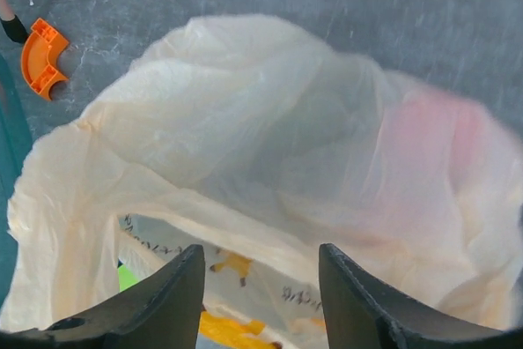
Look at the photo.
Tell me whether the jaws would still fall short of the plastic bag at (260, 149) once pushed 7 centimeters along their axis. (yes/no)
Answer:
Yes
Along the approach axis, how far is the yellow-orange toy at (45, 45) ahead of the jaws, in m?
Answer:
Still 0.312 meters.
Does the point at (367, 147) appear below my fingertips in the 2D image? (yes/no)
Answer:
No.
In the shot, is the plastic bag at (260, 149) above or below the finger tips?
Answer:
The plastic bag at (260, 149) appears above the finger tips in the shot.
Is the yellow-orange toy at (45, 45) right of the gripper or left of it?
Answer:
Left, judging by the image.
